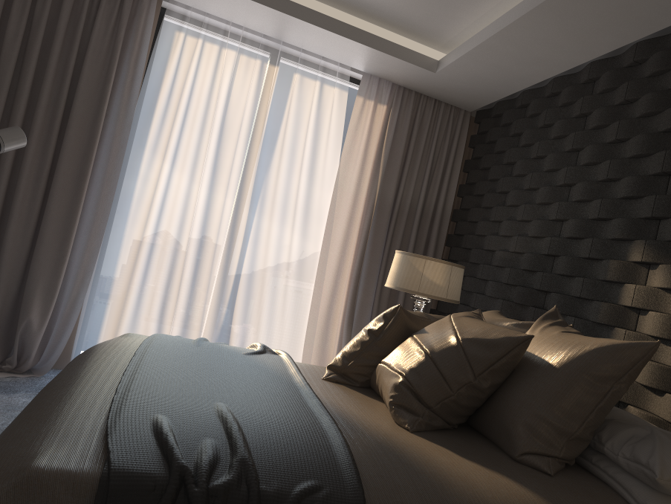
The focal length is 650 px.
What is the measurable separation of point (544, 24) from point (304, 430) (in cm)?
245

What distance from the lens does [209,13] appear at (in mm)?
4517

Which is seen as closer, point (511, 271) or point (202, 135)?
point (511, 271)

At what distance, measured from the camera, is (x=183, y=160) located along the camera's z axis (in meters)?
4.48

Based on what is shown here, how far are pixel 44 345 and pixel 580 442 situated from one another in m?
3.40

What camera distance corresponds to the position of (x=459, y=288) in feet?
12.5

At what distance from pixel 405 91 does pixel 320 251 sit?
1.40 metres

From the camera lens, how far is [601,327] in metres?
2.94

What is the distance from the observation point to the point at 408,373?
2.21m

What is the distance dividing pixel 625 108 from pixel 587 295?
37.9 inches

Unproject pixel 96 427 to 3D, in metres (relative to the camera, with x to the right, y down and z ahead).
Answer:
(-0.57, 0.42, 1.62)

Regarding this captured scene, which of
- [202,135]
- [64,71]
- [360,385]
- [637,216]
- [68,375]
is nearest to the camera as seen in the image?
[68,375]

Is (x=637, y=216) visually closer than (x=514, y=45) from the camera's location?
Yes

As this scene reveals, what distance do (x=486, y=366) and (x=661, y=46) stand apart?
74.5 inches

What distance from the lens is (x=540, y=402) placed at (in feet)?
6.65

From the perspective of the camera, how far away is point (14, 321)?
4.15 metres

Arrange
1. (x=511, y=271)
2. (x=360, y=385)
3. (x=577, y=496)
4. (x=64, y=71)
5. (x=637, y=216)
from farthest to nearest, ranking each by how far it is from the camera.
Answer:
(x=64, y=71)
(x=511, y=271)
(x=637, y=216)
(x=360, y=385)
(x=577, y=496)

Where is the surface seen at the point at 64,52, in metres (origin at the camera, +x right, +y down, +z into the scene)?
(-1.66, -1.23, 4.19)

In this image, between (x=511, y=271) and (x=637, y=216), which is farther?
(x=511, y=271)

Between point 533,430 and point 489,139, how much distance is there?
3.06 m

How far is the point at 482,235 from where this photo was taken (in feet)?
14.6

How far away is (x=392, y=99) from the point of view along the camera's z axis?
194 inches

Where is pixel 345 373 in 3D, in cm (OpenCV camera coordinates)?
(4, 50, 268)
